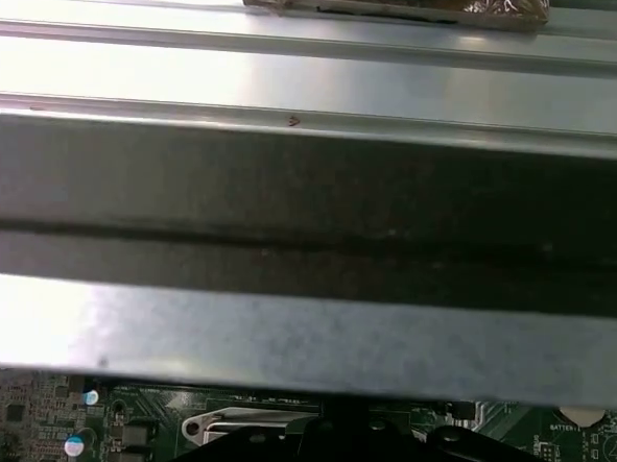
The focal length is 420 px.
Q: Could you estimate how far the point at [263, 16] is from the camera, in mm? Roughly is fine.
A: 221
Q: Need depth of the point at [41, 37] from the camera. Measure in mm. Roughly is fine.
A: 218
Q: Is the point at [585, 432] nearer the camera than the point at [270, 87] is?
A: Yes.
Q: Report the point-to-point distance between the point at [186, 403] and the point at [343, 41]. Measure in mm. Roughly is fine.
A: 192
